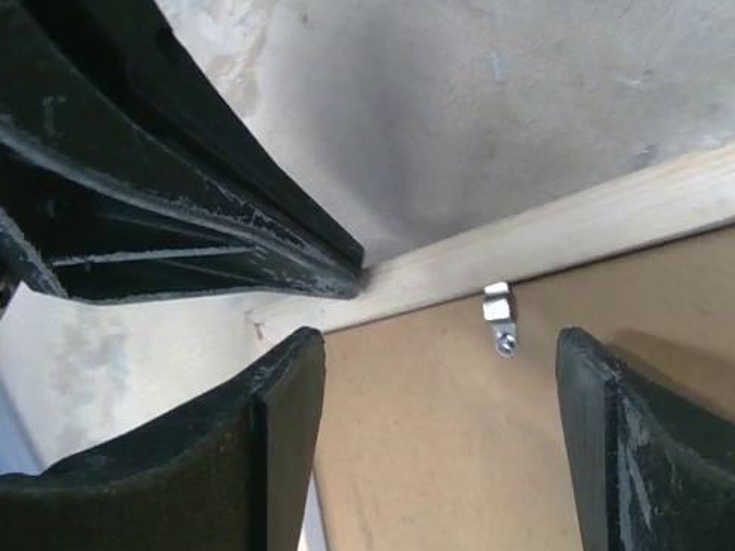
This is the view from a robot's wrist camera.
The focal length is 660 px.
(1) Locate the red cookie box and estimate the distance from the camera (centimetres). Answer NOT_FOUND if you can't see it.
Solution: NOT_FOUND
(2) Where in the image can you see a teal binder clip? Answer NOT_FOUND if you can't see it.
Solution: NOT_FOUND
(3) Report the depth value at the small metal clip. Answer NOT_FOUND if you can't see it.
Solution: 17.0 cm
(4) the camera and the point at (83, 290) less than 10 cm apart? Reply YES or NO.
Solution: NO
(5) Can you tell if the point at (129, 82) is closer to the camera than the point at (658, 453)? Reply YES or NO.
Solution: NO
